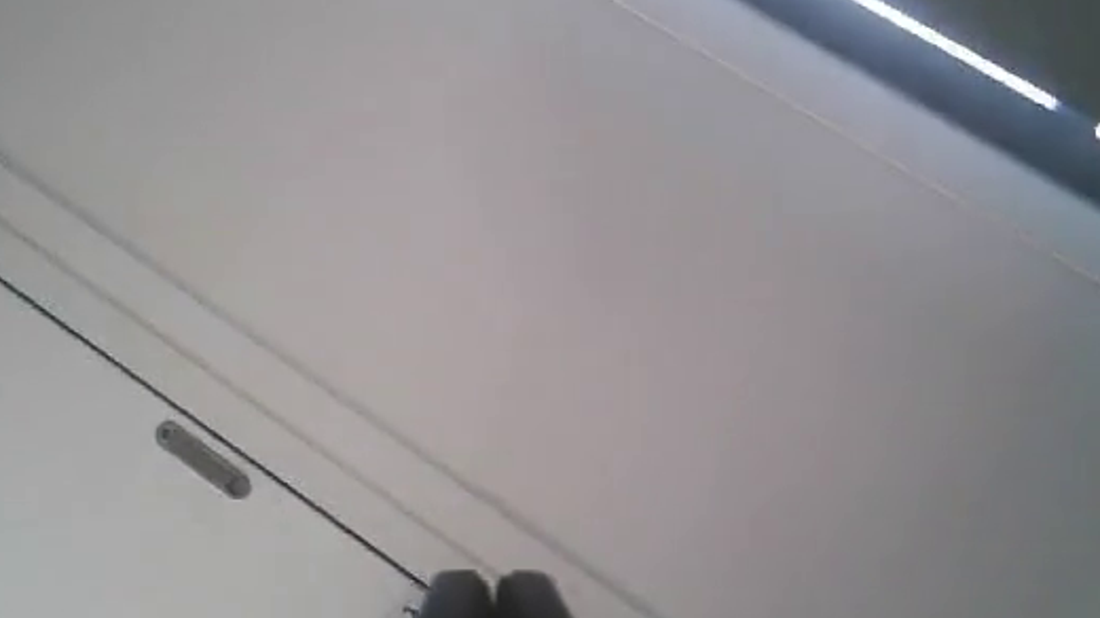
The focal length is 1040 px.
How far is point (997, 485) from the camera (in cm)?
112.1
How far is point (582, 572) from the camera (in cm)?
114.3
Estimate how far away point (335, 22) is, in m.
1.21
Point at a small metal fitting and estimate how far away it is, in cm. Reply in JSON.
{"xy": [199, 460], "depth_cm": 111.5}
